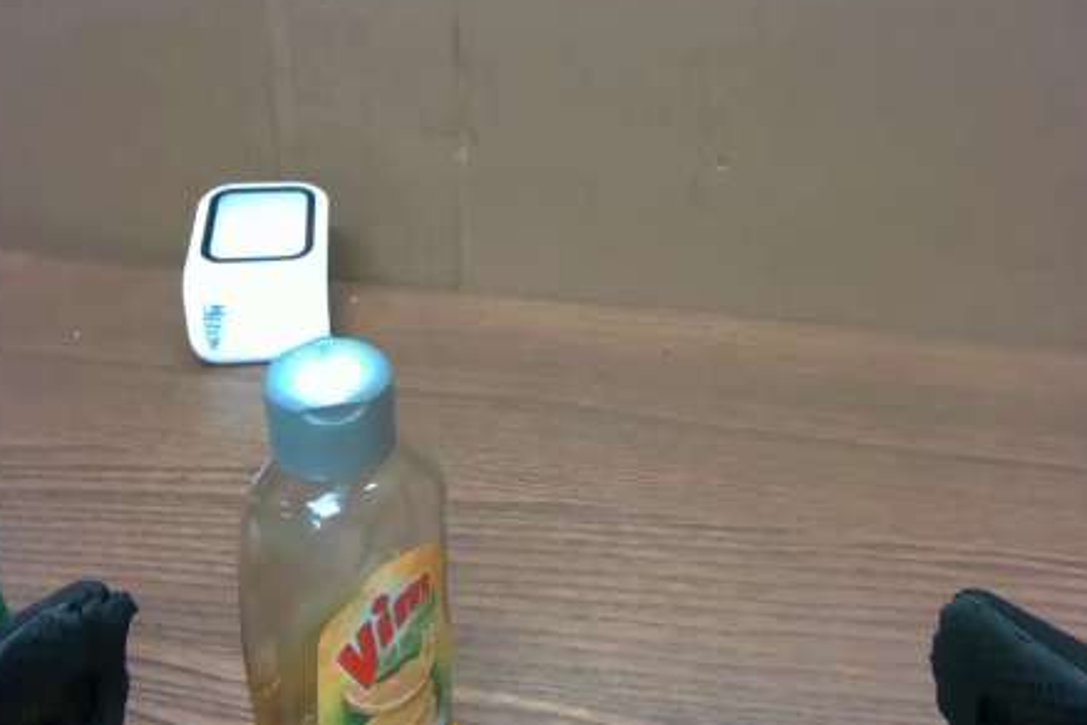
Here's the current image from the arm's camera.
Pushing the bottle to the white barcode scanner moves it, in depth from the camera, farther
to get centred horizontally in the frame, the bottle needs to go right.
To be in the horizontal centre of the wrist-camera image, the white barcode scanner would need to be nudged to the right.
